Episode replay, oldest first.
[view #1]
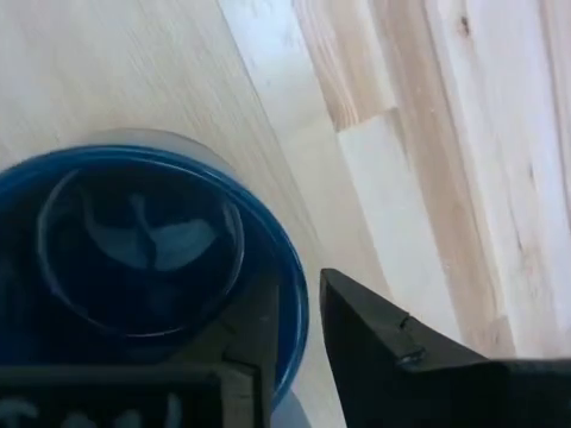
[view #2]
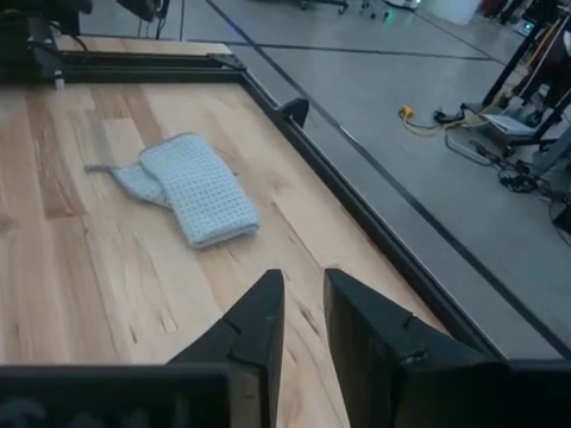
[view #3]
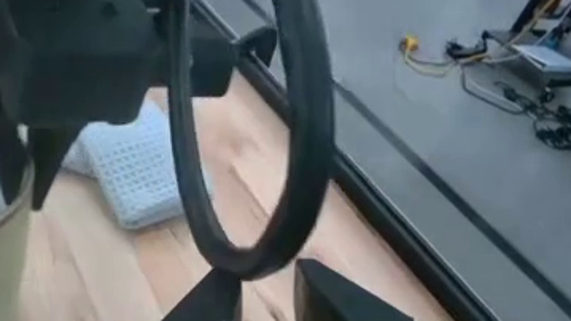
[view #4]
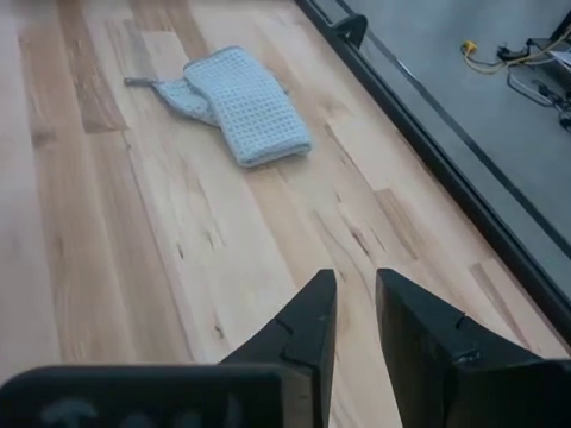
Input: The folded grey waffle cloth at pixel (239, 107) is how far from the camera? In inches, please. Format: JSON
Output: {"answer_in": 16.4}
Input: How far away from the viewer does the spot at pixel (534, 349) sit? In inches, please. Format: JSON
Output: {"answer_in": 13.4}
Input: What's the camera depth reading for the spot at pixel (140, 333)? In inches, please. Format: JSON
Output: {"answer_in": 11.4}
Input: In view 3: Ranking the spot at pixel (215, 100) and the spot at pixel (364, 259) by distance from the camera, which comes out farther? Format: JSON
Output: {"answer": "spot at pixel (215, 100)"}
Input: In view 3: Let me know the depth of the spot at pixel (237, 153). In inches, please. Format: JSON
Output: {"answer_in": 20.7}
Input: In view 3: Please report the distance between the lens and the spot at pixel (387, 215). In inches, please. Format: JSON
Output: {"answer_in": 19.9}
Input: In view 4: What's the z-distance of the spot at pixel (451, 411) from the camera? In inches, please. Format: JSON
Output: {"answer_in": 2.3}
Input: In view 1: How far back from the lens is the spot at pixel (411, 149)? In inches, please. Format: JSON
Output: {"answer_in": 10.3}
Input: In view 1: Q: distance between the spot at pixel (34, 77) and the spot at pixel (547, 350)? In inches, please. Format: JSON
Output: {"answer_in": 16.9}
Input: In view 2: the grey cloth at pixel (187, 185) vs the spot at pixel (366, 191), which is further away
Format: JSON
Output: {"answer": "spot at pixel (366, 191)"}
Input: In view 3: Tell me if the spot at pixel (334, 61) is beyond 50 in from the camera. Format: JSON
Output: {"answer": true}
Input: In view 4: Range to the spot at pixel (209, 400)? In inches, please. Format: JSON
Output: {"answer_in": 1.4}
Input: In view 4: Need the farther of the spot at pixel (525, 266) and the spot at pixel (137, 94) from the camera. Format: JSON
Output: {"answer": "spot at pixel (137, 94)"}
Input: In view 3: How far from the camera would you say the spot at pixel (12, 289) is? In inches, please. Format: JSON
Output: {"answer_in": 10.7}
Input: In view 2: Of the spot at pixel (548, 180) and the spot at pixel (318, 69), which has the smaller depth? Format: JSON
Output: {"answer": "spot at pixel (548, 180)"}
